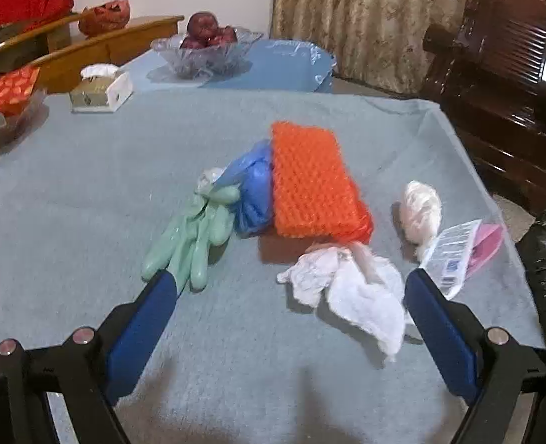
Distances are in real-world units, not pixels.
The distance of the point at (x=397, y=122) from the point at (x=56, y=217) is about fifty-one centimetres.
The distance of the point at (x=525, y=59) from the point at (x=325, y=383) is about one hundred ninety centimetres.
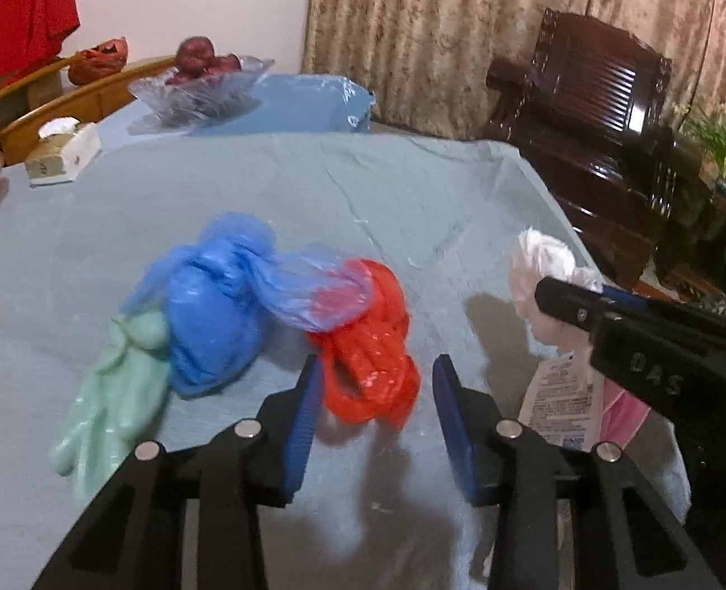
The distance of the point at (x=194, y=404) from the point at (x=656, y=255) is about one hundred eighty-three centimetres.
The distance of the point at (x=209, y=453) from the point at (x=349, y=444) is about ten centimetres.
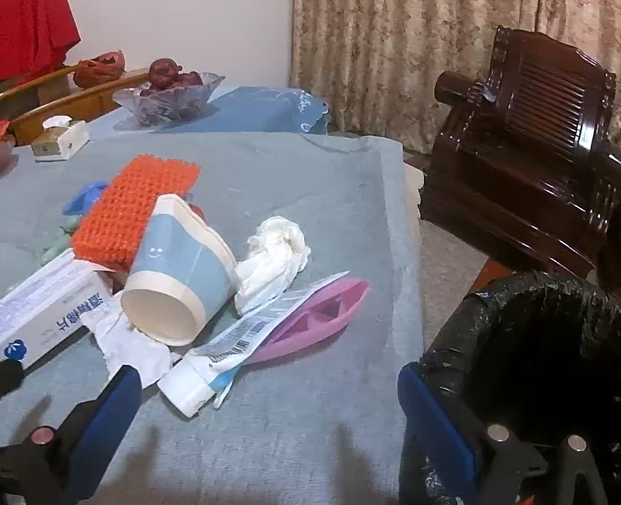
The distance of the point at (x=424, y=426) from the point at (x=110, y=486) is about sixteen centimetres.
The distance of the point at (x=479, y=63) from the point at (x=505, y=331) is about one hundred ninety-three centimetres.
